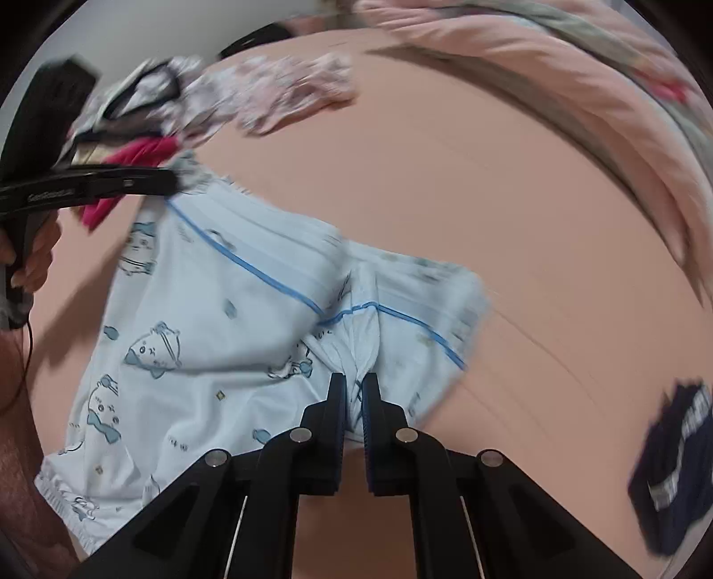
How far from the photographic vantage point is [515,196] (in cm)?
22.3

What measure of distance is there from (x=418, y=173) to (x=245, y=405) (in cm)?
23.3

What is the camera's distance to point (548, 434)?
0.433 ft

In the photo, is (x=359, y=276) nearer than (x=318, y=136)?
Yes

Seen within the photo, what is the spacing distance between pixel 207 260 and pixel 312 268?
0.07 meters

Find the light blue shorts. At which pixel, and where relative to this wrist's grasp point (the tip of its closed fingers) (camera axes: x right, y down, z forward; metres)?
(214,312), offset (-0.073, -0.033, -0.004)

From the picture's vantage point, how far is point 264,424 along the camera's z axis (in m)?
0.11

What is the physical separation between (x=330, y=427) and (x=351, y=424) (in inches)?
1.45

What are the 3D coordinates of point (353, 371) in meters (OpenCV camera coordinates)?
(-0.002, 0.029, 0.120)

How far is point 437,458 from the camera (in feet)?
0.20

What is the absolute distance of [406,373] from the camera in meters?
0.12

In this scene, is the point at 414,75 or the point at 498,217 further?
the point at 414,75

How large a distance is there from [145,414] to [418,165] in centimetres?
29.1

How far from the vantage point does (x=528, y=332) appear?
163 millimetres

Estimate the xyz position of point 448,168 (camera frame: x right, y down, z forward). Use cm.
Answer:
(9.0, -13.6, 23.6)

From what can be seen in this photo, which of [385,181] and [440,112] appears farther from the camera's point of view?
[440,112]

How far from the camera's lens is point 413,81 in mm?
362

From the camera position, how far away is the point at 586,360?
15.2 centimetres
